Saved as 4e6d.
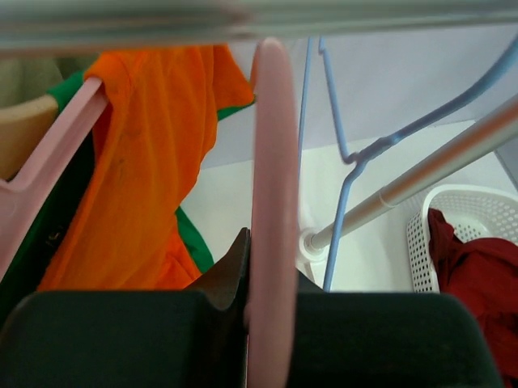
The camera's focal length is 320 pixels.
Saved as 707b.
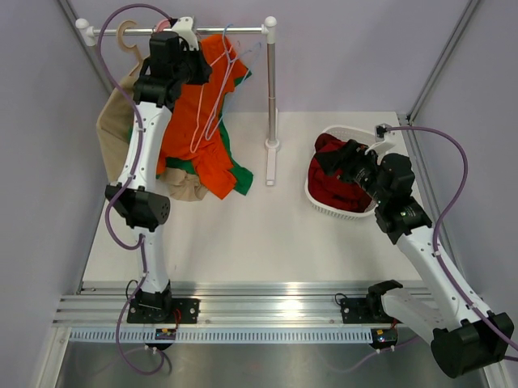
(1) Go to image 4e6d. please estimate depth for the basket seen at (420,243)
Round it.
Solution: 0.53 m.
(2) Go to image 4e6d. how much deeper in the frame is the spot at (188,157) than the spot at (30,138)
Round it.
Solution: 0.18 m.
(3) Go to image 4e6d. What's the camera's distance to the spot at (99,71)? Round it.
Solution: 0.15 m.
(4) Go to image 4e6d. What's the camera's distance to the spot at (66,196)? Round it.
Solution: 0.16 m.
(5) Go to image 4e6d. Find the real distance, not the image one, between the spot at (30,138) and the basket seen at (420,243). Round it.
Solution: 0.55 m.
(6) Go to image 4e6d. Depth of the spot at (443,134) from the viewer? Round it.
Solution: 0.71 m.
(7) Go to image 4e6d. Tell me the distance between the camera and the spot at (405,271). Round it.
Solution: 0.57 m.
